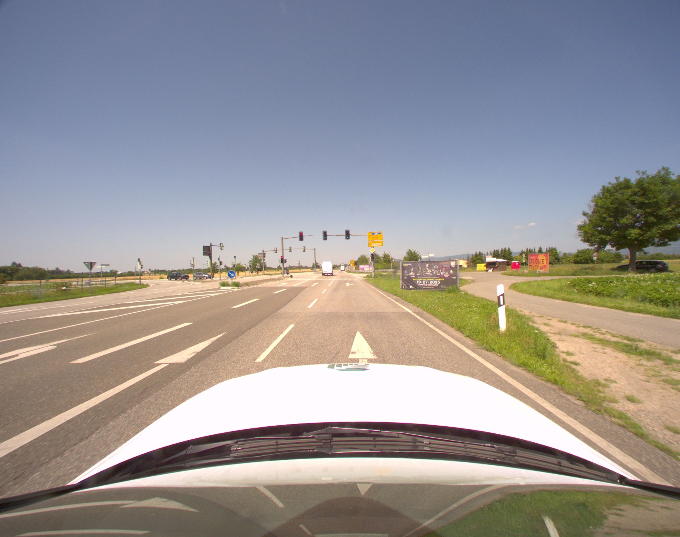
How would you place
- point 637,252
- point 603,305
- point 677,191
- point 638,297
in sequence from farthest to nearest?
point 637,252
point 677,191
point 638,297
point 603,305

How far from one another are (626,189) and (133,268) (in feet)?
207

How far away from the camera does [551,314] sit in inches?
317

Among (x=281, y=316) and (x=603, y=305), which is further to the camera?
(x=603, y=305)

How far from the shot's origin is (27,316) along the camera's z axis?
9.08m

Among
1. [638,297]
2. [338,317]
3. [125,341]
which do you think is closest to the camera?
[125,341]

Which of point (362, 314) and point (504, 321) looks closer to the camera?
point (504, 321)

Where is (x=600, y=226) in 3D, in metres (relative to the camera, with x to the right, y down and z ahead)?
(31.02, -4.88, 30.92)

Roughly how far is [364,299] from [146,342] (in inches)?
349

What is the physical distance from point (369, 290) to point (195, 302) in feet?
33.4

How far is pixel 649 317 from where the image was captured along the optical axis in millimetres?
7347

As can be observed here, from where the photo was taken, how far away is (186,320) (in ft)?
25.6

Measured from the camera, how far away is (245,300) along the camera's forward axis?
12356mm

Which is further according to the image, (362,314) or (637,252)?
(637,252)

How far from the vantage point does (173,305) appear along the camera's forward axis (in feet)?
36.4

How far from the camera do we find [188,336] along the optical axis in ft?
19.4

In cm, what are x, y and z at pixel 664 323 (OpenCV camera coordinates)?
(821, 144, 653)

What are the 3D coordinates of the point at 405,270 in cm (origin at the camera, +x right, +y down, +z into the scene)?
(393, 20, 1636)

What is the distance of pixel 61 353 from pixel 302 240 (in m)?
34.1

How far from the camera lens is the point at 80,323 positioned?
7.38 meters

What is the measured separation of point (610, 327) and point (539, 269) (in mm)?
33579

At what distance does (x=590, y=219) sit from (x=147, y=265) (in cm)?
9114

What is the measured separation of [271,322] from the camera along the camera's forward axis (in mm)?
7347
